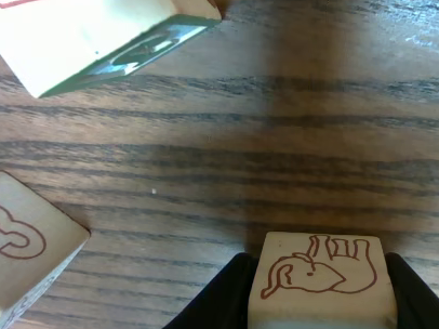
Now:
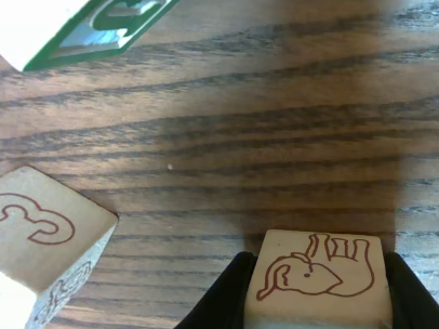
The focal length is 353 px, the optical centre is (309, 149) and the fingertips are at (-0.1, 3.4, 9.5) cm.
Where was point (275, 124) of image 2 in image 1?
[263, 166]
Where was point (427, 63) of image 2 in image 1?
[409, 131]
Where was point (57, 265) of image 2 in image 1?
[25, 282]
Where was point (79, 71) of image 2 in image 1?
[79, 90]
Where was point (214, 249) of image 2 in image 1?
[184, 275]
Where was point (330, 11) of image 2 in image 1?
[330, 72]
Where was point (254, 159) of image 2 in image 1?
[239, 195]
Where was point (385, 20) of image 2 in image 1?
[378, 88]
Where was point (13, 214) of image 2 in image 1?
out of view
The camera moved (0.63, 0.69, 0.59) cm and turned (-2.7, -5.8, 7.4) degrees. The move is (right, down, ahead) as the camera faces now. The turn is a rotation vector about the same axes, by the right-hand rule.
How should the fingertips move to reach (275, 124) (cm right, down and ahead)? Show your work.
Same point in image 1: (263, 166)
Lens distortion: small
Without the rotation = (263, 166) rotated by (2.7, 5.8, -7.4) degrees = (300, 153)
Disparity in y = 153 - 124 = 29 px
Pixels from centre = 153 - 149 = 4 px
Depth = (focal length × move down - pixels from centre × move ahead) / disparity = (353 × 0.69 - 4 × 0.59) / 29 = (243.57 - 2.36) / 29 = 241.21 / 29 = 8.3 cm
Right of the camera = (x - centre x) × depth / focal length = (275 - 309) × 8.3 / 353 = -0.8 cm
Down from the camera = (y - centre y) × depth / focal length = (124 - 149) × 8.3 / 353 = -0.6 cm
From the fingertips = (right, down, depth) - fingertips = (-0.8, -0.6, 8.3) - (-0.1, 3.4, 9.5) = (-0.7, -4.0, -1.2) cm
Between the fingers? no
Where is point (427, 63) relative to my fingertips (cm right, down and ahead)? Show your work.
Same point in image 1: (409, 131)
Lens distortion: small
Without the rotation = (409, 131) rotated by (2.7, 5.8, -7.4) degrees = (445, 98)
Disparity in y = 98 - 63 = 35 px
Pixels from centre = 98 - 149 = -51 px
Depth = (focal length × move down - pixels from centre × move ahead) / disparity = (353 × 0.69 - (-51) × 0.59) / 35 = (243.57 - (-30.09)) / 35 = 273.66 / 35 = 7.8 cm
Right of the camera = (x - centre x) × depth / focal length = (427 - 309) × 7.8 / 353 = 2.6 cm
Down from the camera = (y - centre y) × depth / focal length = (63 - 149) × 7.8 / 353 = -1.9 cm
From the fingertips = (right, down, depth) - fingertips = (2.6, -1.9, 7.8) - (-0.1, 3.4, 9.5) = (2.7, -5.3, -1.7) cm
Between the fingers? no
